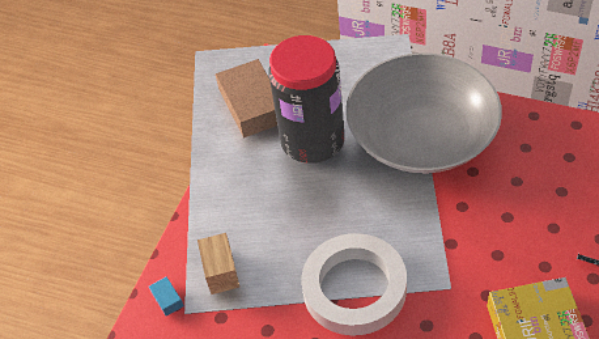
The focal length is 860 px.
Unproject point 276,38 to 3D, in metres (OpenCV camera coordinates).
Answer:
(-0.056, -0.327, 2.180)

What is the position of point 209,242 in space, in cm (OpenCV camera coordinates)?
(-9.8, 8.0, 95.7)

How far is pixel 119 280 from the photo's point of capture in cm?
178.8

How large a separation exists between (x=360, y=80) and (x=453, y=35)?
474 millimetres

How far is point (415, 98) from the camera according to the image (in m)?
1.099

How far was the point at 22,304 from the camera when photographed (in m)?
1.776

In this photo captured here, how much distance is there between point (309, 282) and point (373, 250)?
0.079 meters

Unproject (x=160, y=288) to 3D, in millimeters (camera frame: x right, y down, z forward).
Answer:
(-151, 130, 953)

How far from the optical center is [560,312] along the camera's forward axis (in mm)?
870

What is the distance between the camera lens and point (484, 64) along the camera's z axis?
59.56 inches

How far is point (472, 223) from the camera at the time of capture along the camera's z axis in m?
0.985

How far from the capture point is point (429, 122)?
3.531ft

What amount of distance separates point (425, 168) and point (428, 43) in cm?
55.4

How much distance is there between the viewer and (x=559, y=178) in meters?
1.012

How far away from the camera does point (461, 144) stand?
3.439 ft
